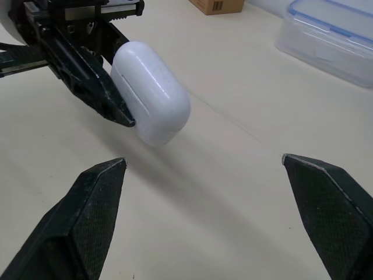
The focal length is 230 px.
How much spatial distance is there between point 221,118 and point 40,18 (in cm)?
23.3

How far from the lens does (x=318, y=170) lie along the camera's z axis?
0.252 ft

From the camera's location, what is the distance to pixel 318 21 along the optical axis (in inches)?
16.35

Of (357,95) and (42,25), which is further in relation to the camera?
(357,95)

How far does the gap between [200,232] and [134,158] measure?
0.350 ft

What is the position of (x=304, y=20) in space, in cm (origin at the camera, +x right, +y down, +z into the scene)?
(22.0, -22.4, 42.3)

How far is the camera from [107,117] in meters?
0.14

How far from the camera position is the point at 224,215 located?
22.5 centimetres

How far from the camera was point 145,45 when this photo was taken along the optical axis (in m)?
0.13

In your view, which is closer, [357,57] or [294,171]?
[294,171]

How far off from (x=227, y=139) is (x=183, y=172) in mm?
80

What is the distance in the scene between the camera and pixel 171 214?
0.725 feet

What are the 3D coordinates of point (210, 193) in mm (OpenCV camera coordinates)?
(25, 56, 242)

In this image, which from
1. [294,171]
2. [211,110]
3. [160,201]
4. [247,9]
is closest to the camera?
[294,171]

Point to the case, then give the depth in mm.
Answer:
(150, 91), 117 mm

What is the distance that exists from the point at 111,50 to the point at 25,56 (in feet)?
0.19

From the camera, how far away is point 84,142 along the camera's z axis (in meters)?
0.26

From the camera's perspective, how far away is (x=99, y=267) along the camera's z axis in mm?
70
